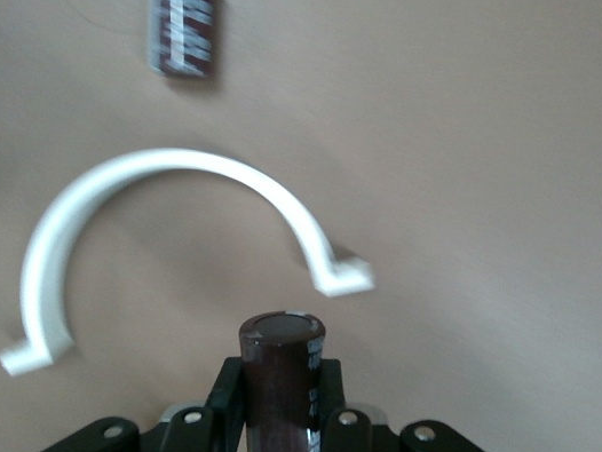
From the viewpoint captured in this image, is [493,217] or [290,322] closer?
[290,322]

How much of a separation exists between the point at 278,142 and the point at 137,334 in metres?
0.13

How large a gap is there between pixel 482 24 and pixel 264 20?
0.11 meters

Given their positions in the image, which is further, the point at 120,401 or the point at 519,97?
the point at 120,401

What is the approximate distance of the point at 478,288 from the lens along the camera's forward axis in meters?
0.25

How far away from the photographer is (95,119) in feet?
0.77

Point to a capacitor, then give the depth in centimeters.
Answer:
(280,394), 14.3 centimeters

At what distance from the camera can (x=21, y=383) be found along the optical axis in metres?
0.26

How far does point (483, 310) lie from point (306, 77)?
0.16m

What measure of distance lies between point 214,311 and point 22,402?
5.00 inches

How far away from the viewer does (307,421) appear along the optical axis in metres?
0.15

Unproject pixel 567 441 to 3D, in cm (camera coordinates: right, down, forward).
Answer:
(16.2, 13.1, 26.2)

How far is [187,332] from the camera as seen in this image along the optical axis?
252 millimetres

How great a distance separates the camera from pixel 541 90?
0.23 m

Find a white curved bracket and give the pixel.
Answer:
(169,159)

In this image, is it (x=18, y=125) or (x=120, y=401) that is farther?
(x=120, y=401)

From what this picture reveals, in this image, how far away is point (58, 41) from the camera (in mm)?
230

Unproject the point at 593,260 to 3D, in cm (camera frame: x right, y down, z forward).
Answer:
(16.6, 1.9, 24.6)

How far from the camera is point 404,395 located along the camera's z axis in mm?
258
